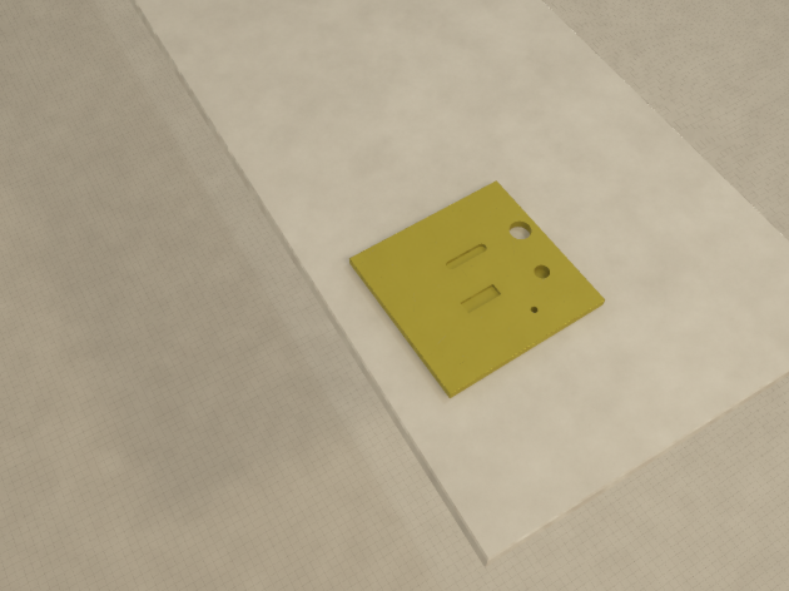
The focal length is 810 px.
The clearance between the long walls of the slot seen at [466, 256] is 1.2 cm.
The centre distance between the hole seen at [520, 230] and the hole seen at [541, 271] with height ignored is 6.1 cm.
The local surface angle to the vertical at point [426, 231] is 90 degrees.
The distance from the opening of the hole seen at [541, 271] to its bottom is 0.9 cm.
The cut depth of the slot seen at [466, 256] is 0.5 cm.
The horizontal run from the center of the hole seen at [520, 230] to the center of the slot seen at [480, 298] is 10.6 cm.
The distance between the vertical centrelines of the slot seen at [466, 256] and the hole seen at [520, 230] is 7.4 cm.
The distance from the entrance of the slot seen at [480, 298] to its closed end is 0.5 cm.
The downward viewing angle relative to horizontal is 59 degrees.
